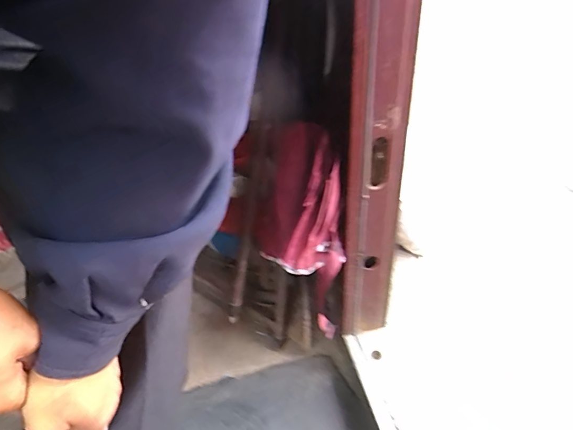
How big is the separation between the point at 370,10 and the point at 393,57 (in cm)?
6.3

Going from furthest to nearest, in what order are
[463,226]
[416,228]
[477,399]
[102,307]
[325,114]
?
[477,399]
[416,228]
[463,226]
[325,114]
[102,307]

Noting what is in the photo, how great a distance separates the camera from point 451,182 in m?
0.70

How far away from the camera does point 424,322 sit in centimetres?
101.9

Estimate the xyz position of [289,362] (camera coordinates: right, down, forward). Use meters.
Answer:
(0.007, 0.264, 0.695)

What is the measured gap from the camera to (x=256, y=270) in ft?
2.40

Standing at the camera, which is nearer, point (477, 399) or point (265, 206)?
point (265, 206)

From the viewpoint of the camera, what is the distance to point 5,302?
27.6 cm

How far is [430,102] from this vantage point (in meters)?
0.62

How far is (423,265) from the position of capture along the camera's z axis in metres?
0.93

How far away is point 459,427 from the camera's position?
98.3 cm

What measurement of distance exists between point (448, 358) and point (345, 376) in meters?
0.47

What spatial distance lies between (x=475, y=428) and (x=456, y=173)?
70.9cm

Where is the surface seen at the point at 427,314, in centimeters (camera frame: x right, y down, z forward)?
(37.4, 26.2, 100.5)

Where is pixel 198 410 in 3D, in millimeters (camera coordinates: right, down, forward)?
(-141, 316, 634)

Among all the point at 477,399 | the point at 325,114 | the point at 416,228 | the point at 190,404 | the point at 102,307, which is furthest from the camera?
the point at 477,399

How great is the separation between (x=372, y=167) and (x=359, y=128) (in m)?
0.07

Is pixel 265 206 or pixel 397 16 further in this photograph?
pixel 265 206

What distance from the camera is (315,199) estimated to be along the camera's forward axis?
20.19 inches

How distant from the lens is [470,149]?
59.2 centimetres

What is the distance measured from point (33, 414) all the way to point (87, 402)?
0.115ft

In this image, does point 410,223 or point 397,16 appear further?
point 410,223

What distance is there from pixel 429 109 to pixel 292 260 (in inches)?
13.92
